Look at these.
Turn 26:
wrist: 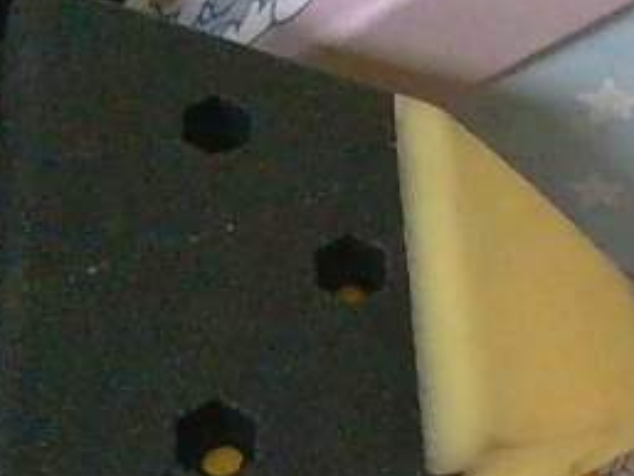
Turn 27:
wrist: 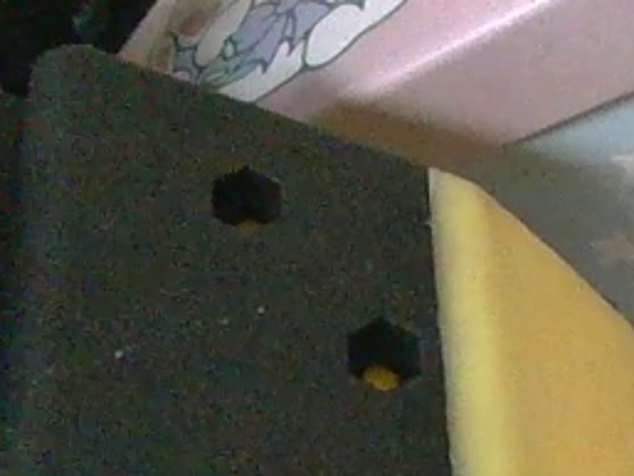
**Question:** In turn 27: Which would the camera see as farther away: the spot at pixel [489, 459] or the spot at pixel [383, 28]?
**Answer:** The spot at pixel [383, 28].

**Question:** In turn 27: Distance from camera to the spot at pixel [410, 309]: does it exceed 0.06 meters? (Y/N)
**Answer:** Y.

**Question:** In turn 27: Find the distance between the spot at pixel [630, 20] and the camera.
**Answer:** 0.090 meters.

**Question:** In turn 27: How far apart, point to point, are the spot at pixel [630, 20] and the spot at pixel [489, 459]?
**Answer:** 0.044 meters.

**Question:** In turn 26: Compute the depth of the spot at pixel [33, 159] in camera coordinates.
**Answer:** 0.085 meters.

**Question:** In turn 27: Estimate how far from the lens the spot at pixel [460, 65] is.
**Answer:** 0.099 meters.

